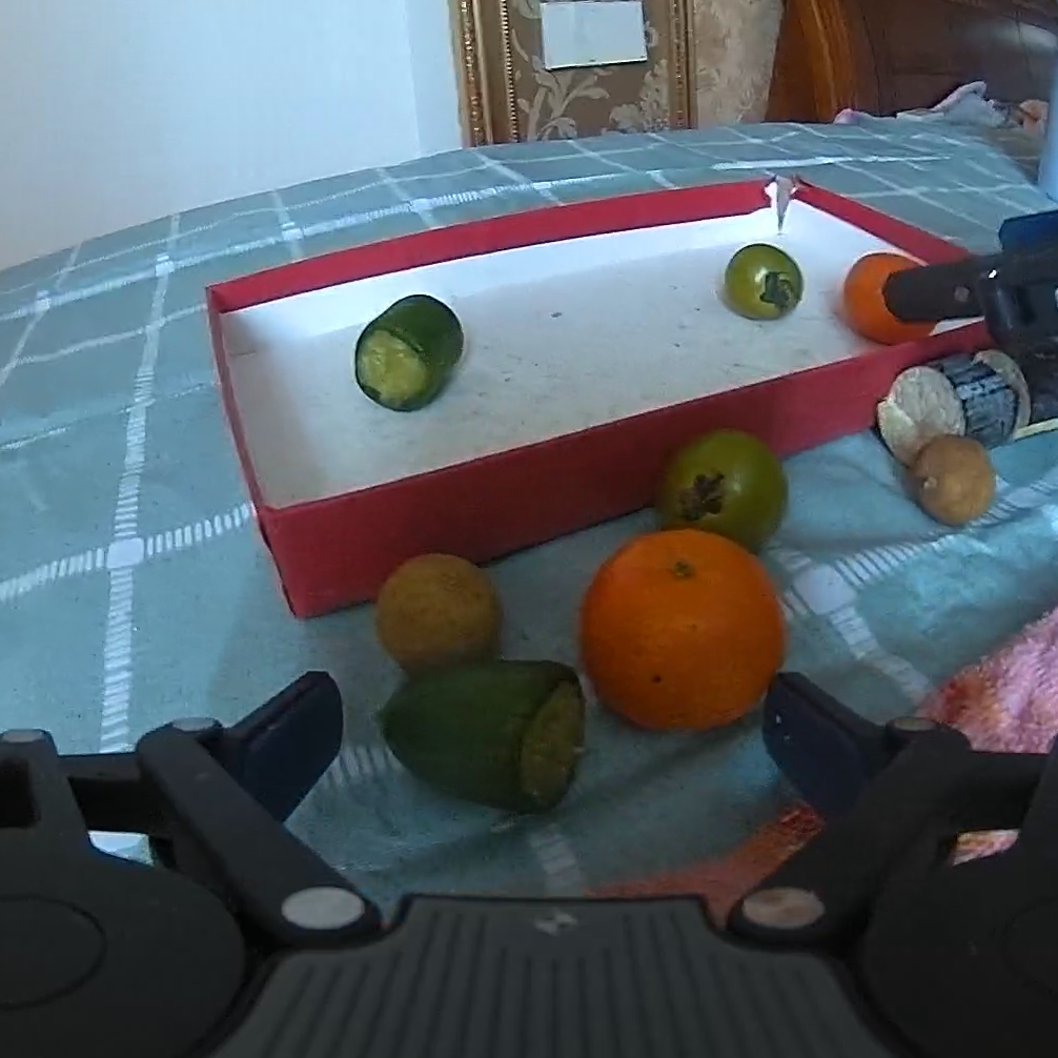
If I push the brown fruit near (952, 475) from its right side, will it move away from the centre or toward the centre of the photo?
Toward the centre
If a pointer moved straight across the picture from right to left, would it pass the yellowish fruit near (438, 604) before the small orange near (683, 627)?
No
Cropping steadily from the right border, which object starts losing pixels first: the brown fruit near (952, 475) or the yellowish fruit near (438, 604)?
The brown fruit
